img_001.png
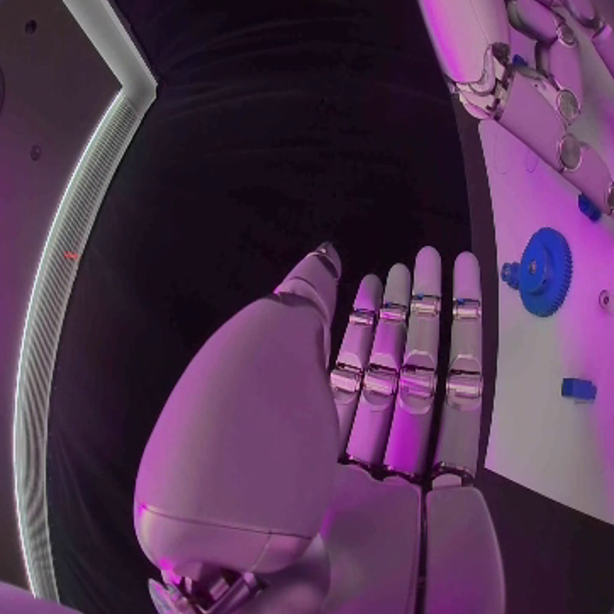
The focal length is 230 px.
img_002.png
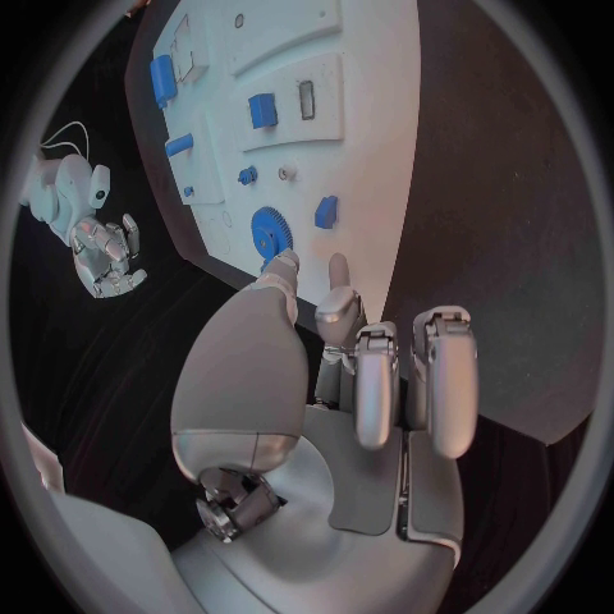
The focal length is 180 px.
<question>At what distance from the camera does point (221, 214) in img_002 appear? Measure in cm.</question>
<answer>24.6 centimeters</answer>
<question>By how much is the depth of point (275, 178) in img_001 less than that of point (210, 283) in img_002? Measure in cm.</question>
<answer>17.1 centimeters</answer>
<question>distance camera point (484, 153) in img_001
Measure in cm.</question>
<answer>25.5 centimeters</answer>
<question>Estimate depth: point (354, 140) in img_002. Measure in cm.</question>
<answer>10.3 centimeters</answer>
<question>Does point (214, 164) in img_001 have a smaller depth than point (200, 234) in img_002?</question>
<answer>no</answer>
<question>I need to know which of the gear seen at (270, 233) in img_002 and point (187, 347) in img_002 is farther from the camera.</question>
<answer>point (187, 347) in img_002</answer>
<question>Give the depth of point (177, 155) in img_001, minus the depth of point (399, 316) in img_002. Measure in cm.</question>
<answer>69.8 centimeters</answer>
